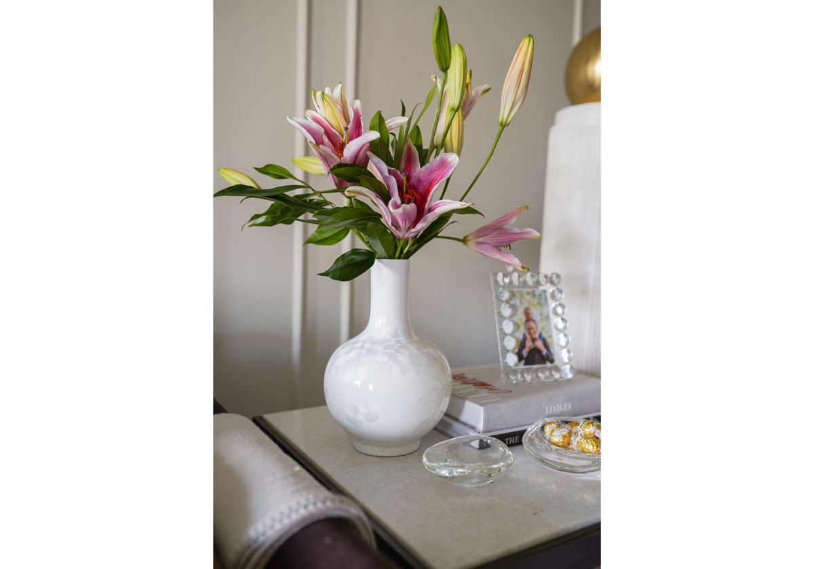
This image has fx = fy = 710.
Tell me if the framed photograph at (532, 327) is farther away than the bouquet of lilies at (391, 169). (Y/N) Y.
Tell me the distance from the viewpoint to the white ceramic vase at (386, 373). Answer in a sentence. I'd estimate 0.959 metres.
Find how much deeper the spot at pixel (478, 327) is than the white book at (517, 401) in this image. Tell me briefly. Around 0.665 metres deeper.
